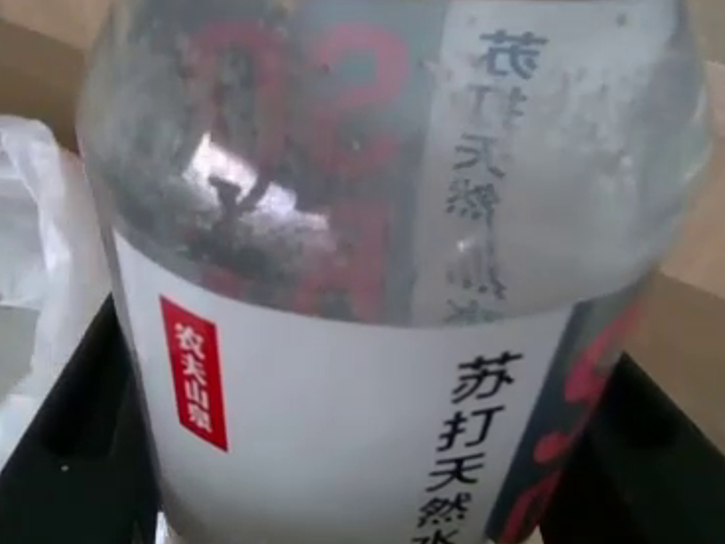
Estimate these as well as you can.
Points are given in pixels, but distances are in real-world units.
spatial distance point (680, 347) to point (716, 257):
7 cm
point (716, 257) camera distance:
51 cm
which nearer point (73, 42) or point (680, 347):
point (680, 347)
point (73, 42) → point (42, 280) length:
29 cm
